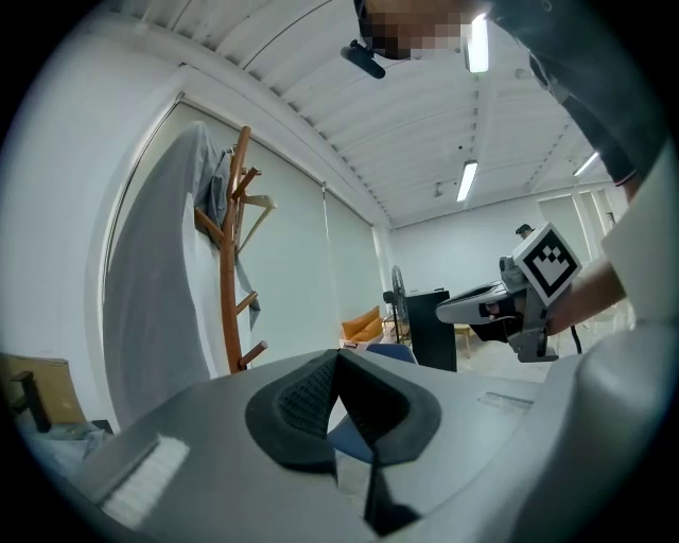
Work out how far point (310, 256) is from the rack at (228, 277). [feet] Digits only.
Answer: 3.6
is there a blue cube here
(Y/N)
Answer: N.
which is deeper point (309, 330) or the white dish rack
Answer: Not in the image.
